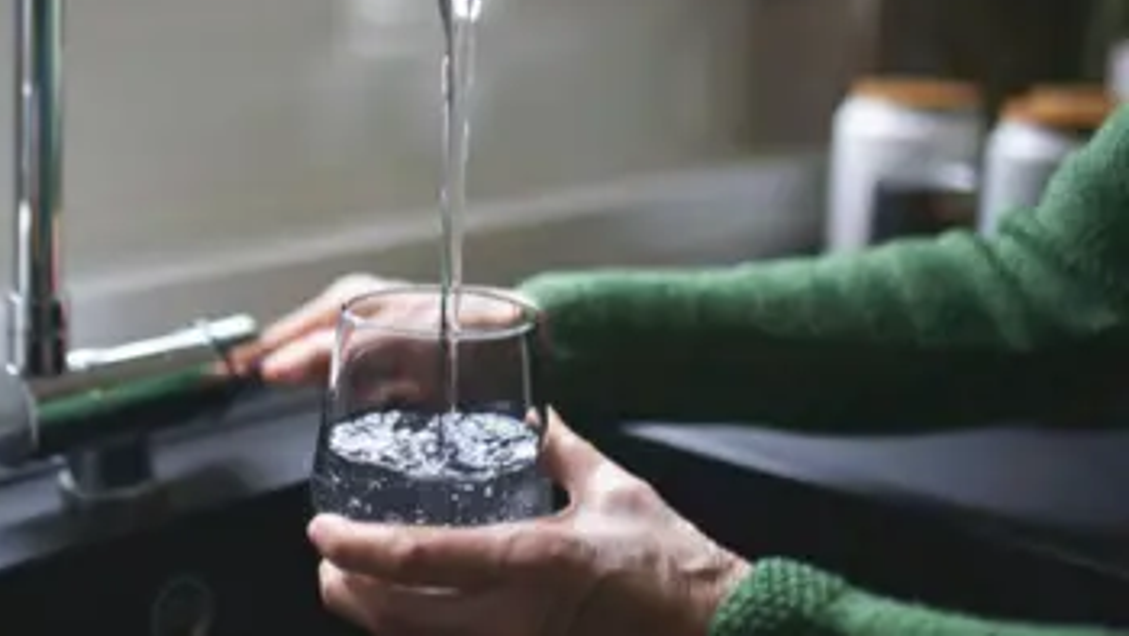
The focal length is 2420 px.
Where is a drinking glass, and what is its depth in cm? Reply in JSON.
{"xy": [433, 411], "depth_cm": 93.3}
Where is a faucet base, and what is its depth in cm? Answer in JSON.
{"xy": [108, 472], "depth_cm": 108.7}
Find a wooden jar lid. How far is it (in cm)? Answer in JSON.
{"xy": [917, 92], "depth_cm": 152.3}
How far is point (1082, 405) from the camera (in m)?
1.22
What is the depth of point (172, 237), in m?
1.31
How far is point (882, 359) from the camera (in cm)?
120.3
